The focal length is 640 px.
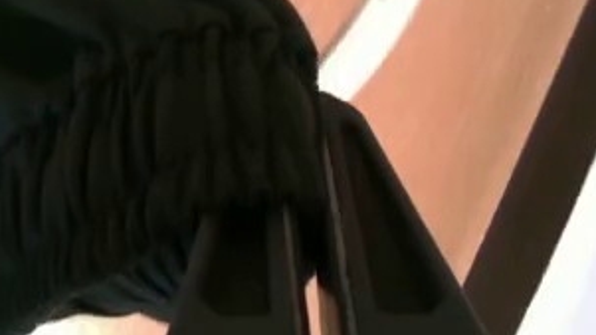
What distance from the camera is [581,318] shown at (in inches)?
23.67

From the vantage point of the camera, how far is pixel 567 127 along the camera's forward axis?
648 mm

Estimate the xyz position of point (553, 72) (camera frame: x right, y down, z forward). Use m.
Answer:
(0.251, -0.094, 0.648)

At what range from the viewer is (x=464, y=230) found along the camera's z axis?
662 millimetres

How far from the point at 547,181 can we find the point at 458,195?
0.09 meters

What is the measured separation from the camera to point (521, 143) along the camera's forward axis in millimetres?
660

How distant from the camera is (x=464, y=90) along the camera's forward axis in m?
0.62

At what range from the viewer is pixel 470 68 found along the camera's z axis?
616 millimetres

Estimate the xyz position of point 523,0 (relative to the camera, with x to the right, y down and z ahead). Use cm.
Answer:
(21.3, -15.8, 61.6)

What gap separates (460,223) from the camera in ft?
2.16

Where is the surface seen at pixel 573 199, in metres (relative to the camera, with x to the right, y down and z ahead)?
(0.259, 0.029, 0.627)

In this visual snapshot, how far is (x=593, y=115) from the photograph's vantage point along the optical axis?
0.63 m

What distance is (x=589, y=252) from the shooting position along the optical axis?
606mm
